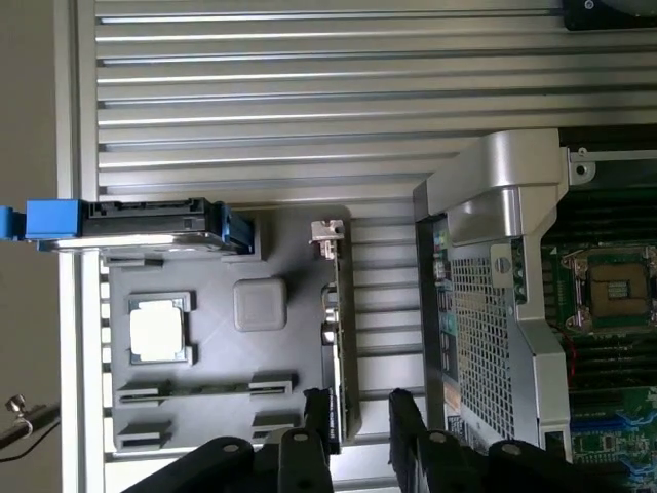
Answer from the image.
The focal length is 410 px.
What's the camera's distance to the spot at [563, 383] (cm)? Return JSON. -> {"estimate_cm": 20.6}
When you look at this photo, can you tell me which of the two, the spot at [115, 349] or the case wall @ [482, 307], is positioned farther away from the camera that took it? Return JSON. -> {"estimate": "spot at [115, 349]"}
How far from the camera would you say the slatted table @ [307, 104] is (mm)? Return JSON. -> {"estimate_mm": 383}
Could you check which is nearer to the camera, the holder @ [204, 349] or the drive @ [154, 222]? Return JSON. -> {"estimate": "drive"}
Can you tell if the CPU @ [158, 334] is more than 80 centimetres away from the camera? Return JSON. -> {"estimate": false}
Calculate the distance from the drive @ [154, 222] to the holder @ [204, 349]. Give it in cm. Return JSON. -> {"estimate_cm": 17.5}
